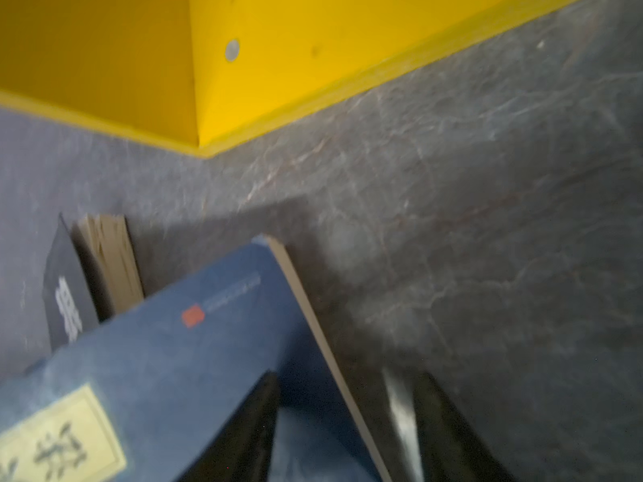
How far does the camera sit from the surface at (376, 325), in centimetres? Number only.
11
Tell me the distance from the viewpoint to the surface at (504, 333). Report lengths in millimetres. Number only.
81
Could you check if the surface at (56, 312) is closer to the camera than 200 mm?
No.
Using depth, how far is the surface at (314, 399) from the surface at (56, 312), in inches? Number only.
11
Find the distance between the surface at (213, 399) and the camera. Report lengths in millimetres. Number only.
105
